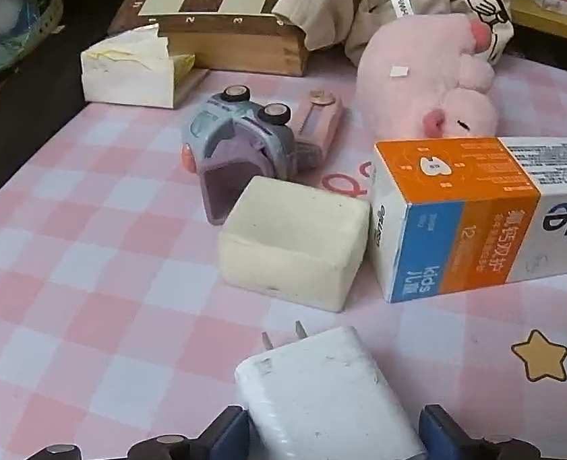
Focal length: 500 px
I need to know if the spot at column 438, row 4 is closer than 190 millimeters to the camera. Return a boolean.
false
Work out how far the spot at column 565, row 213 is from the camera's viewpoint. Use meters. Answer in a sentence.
The spot at column 565, row 213 has a depth from the camera of 0.183 meters.
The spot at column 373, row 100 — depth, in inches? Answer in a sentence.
Looking through the camera, the spot at column 373, row 100 is about 9.7 inches away.
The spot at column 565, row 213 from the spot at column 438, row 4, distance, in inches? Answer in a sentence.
The actual distance between the spot at column 565, row 213 and the spot at column 438, row 4 is close to 8.6 inches.
